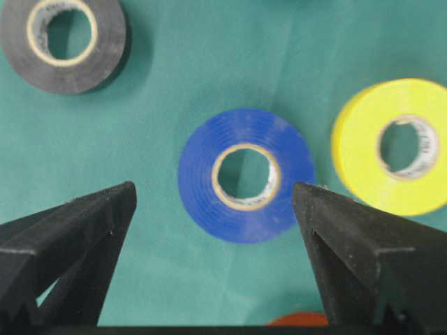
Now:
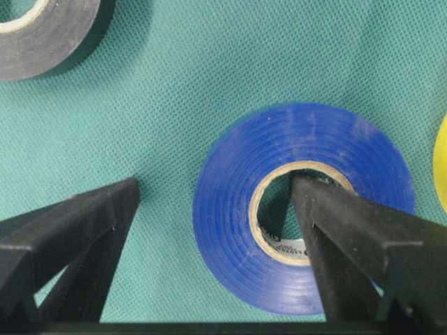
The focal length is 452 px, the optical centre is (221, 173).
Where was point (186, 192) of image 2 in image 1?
[174, 167]
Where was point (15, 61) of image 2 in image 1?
[72, 83]
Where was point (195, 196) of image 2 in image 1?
[179, 165]
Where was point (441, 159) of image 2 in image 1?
[334, 145]
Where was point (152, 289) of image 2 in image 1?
[151, 232]
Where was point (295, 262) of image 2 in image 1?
[242, 207]
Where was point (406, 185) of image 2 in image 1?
[308, 159]
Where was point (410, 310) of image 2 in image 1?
on the gripper
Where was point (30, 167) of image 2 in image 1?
[74, 150]
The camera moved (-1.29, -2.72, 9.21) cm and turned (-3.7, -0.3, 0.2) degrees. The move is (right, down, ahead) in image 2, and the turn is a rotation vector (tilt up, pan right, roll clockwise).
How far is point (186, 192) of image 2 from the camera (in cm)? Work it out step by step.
In image 1: (174, 167)
Lens distortion: small
Without the rotation = (174, 167) rotated by (3.7, 0.3, -0.2) degrees = (176, 138)
Shift in y = 138 - 192 = -54 px
Pixels from centre = 138 - 173 = -35 px
Depth = (focal length * move down - pixels from centre * move ahead) / shift = (452 * (-2.72) - (-35) * 9.21) / (-54) = (-1229.44 - (-322.35)) / (-54) = -907.09 / (-54) = 16.8 cm
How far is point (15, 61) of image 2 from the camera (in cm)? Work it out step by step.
In image 1: (72, 83)
Lens distortion: small
Without the rotation = (72, 83) rotated by (3.7, 0.3, -0.2) degrees = (72, 53)
Shift in x = 72 - 15 = 57 px
Pixels from centre = 72 - 221 = -149 px
Depth = (focal length * move right - pixels from centre * move ahead) / shift = (452 * (-1.29) - (-149) * 9.21) / 57 = (-583.08 - (-1372.29)) / 57 = 789.21 / 57 = 13.8 cm
